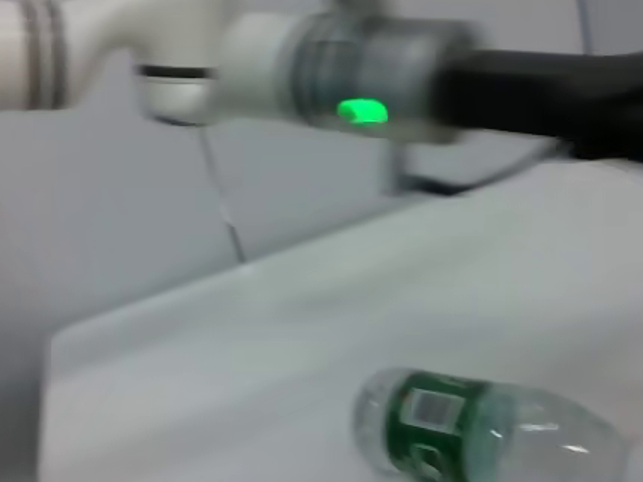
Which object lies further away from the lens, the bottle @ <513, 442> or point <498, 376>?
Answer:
Point <498, 376> is deeper.
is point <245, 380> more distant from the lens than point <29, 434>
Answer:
No.
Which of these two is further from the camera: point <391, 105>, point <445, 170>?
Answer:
Point <445, 170> is further away.
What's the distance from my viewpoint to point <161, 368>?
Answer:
It's 75.0 centimeters away.
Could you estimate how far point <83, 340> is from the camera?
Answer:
The camera is 84.5 centimeters from point <83, 340>.
